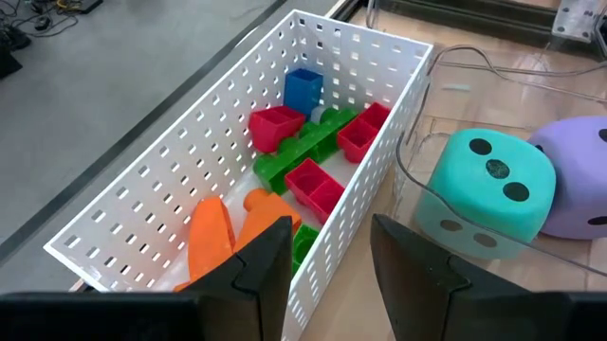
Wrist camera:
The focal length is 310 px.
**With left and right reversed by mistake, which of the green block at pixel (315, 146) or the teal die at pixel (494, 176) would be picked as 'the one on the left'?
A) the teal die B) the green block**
A

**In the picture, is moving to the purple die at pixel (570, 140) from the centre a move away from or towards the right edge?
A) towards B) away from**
A

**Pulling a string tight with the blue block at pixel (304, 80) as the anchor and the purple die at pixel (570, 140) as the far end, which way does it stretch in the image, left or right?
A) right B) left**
A

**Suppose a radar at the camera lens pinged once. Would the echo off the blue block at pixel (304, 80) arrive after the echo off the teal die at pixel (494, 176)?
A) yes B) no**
A

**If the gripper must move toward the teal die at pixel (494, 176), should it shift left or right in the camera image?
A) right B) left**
A

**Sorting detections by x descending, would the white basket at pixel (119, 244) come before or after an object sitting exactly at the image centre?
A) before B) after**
B

